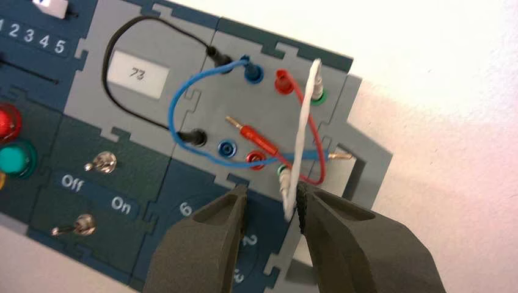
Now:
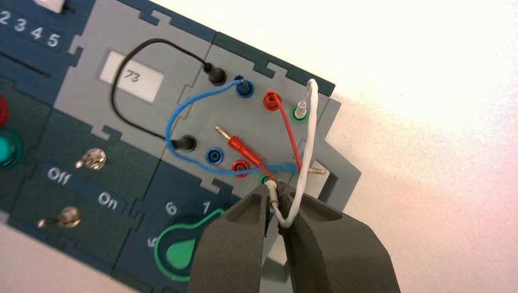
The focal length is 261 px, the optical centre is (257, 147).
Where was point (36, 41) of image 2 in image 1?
[44, 50]
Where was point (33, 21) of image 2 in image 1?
[40, 30]
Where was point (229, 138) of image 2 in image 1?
[241, 128]
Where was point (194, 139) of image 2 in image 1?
[204, 132]
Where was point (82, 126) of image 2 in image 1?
[91, 130]
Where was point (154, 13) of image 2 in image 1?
[154, 6]
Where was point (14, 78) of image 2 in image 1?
[26, 88]
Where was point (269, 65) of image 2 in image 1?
[278, 45]
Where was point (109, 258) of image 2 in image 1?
[126, 266]
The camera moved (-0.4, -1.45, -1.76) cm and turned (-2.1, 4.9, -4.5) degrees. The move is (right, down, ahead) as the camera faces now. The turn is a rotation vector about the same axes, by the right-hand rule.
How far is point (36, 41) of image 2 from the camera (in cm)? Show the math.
In image 1: (44, 50)
Lens distortion: small
Without the rotation = (44, 50) rotated by (2.1, -4.9, 4.5) degrees = (10, 12)
Shift in y = 12 - 41 = -29 px
Pixels from centre = 12 - 147 = -135 px
Depth = (focal length * move down - pixels from centre * move ahead) / shift = (261 * (-1.45) - (-135) * (-1.76)) / (-29) = (-378.45 - 237.6) / (-29) = -616.05 / (-29) = 21.2 cm
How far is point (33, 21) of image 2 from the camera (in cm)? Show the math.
In image 1: (40, 30)
Lens distortion: small
Without the rotation = (40, 30) rotated by (2.1, -4.9, 4.5) degrees = (6, -11)
Shift in y = -11 - 21 = -32 px
Pixels from centre = -11 - 147 = -158 px
Depth = (focal length * move down - pixels from centre * move ahead) / shift = (261 * (-1.45) - (-158) * (-1.76)) / (-32) = (-378.45 - 278.08) / (-32) = -656.53 / (-32) = 20.5 cm
